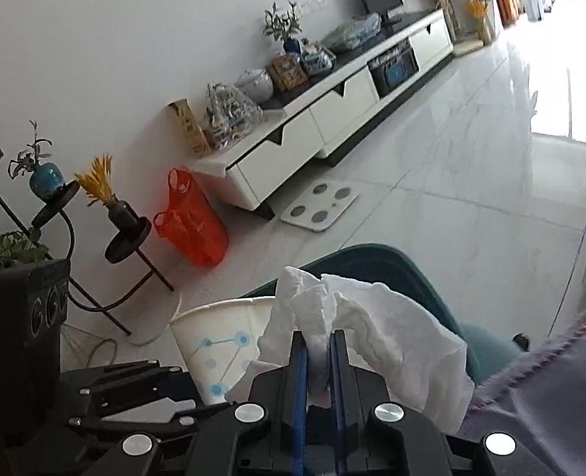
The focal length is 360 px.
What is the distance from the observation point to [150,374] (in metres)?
0.20

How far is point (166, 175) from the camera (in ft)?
5.18

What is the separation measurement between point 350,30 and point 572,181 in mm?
1500

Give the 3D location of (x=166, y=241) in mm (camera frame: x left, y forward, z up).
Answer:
(595, 1631, -14)

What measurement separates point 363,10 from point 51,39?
1.90 m

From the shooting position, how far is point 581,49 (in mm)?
1718

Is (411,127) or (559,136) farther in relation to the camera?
(411,127)

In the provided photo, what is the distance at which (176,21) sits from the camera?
141.0 centimetres

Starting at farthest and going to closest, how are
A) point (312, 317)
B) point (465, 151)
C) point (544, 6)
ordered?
point (544, 6) > point (465, 151) > point (312, 317)

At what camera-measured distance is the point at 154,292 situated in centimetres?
162.6

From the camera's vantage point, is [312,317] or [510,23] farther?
[510,23]

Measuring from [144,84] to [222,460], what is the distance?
1.67 m

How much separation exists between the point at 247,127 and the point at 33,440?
5.212 ft

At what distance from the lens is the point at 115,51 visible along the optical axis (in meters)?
1.29

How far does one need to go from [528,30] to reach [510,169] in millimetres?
2165

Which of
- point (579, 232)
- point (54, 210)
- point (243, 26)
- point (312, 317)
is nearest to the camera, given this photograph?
point (312, 317)

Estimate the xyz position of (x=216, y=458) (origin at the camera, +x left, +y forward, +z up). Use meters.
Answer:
(0.016, 0.062, -0.044)

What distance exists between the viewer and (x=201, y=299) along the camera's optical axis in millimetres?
1434

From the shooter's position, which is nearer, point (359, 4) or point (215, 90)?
point (215, 90)

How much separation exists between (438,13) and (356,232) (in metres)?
1.91

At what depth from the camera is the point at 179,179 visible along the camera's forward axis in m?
1.54

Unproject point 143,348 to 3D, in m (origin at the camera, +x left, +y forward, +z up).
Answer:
(0.630, 1.375, -0.452)

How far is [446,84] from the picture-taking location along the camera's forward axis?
2009mm
